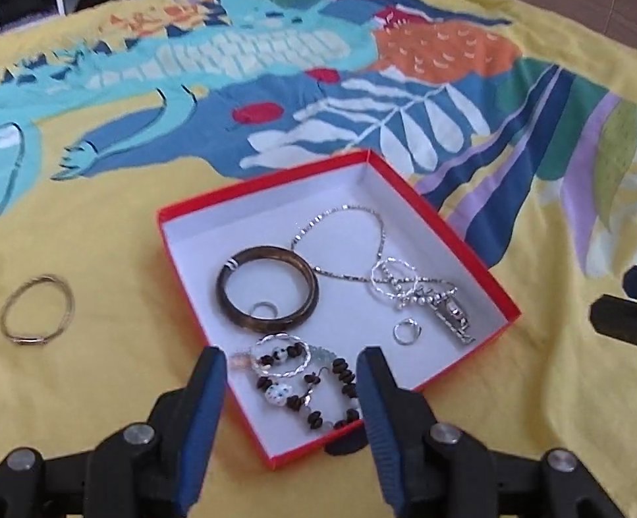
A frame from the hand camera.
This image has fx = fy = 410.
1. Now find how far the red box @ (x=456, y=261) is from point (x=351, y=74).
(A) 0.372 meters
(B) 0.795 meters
A
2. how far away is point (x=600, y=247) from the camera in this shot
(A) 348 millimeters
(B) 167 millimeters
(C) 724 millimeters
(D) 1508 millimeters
A
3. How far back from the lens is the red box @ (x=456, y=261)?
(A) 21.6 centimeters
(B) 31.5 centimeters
B
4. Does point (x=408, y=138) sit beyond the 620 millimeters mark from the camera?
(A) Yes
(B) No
B
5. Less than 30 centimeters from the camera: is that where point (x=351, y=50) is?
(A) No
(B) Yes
A
